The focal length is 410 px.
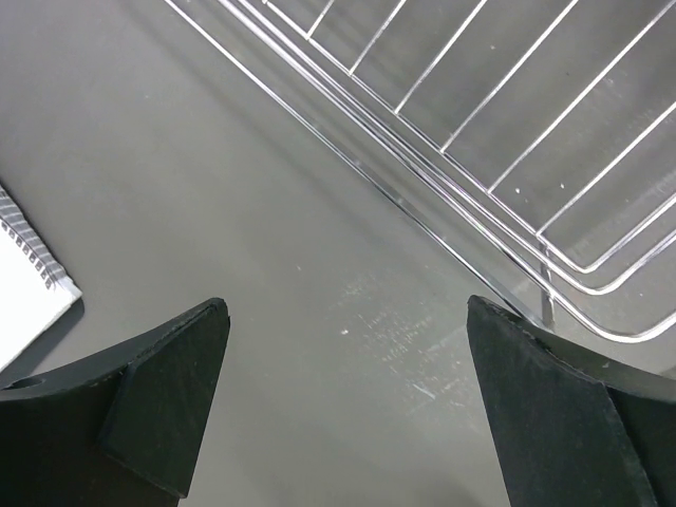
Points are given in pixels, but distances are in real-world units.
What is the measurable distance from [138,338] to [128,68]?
23.7cm

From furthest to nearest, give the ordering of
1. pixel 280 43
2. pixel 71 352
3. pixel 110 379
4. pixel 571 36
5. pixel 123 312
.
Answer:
pixel 71 352, pixel 123 312, pixel 280 43, pixel 571 36, pixel 110 379

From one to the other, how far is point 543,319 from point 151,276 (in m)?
0.260

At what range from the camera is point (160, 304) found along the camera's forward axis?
0.301m

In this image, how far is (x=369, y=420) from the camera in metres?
0.268

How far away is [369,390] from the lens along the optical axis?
10.37 inches

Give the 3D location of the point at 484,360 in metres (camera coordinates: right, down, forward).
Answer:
(0.044, 0.033, 0.129)

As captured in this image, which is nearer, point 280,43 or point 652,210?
point 652,210

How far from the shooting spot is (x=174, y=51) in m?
0.257

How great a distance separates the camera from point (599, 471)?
7.0cm

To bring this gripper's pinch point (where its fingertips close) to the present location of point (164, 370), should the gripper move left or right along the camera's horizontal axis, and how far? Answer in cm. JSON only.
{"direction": "left", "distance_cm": 4.4}

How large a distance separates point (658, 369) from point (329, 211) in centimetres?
19.5

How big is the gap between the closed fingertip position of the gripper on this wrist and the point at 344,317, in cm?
11.1

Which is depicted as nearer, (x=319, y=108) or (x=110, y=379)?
(x=110, y=379)

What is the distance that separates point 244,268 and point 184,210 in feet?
0.190

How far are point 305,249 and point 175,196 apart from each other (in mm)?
99

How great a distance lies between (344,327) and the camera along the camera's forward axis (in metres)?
0.260

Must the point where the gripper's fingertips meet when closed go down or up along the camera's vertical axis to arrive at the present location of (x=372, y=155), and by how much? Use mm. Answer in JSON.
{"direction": "up", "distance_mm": 75}

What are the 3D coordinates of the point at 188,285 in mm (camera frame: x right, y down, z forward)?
(-109, 22, 290)

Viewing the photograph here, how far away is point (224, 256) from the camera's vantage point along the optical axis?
27.6 cm

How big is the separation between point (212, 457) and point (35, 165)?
10.31 inches

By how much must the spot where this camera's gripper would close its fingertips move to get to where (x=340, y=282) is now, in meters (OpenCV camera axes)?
(-0.003, -0.002, 0.105)

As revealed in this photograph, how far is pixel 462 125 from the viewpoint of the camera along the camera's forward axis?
21.6 cm

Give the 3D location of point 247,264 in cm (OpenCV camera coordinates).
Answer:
(-6.3, 0.7, 27.2)

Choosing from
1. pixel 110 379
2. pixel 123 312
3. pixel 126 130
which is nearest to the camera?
pixel 110 379

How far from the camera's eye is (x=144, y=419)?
3.55 inches

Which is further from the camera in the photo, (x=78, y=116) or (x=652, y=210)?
(x=78, y=116)
